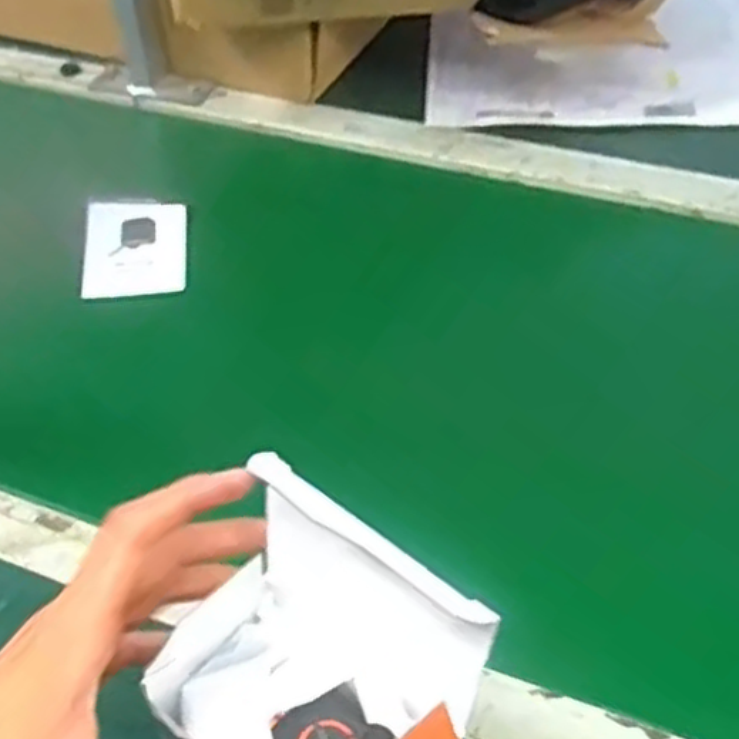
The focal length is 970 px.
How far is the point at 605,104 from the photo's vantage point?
0.801 metres

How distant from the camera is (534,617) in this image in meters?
0.596

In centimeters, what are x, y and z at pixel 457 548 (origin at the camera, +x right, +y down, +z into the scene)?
(5.6, 11.6, 61.2)

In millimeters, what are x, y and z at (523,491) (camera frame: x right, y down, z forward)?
(96, 80, 617)

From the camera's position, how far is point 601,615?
590 millimetres

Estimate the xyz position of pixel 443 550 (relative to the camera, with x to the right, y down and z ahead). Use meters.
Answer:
(0.047, 0.117, 0.613)

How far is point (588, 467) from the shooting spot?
61.5 centimetres

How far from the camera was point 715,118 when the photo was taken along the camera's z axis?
794 mm

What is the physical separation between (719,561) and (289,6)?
1.567 feet

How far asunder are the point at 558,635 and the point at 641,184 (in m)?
0.325

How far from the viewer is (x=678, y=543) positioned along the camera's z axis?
0.591 meters

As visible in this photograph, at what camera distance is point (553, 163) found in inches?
29.21

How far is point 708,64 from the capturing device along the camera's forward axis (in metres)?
0.845

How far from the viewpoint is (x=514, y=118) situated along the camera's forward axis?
793 mm

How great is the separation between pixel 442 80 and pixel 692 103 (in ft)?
0.625
